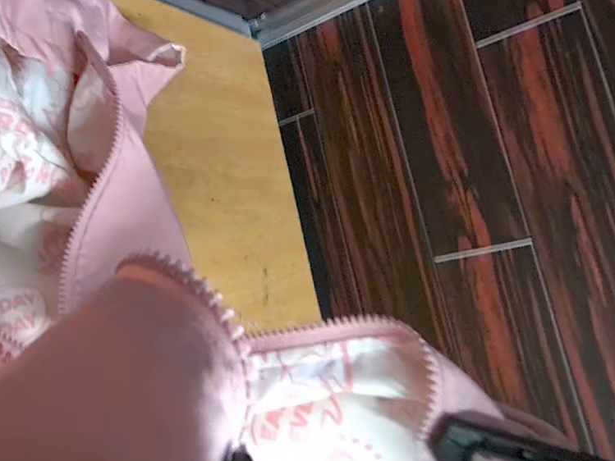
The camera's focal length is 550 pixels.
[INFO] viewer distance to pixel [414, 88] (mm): 740
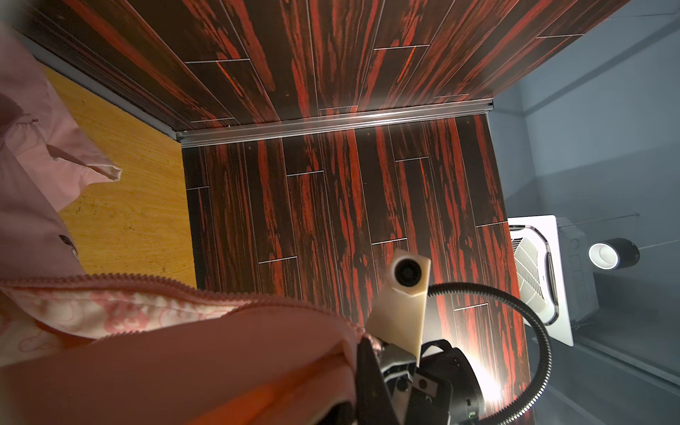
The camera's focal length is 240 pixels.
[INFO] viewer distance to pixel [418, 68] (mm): 528
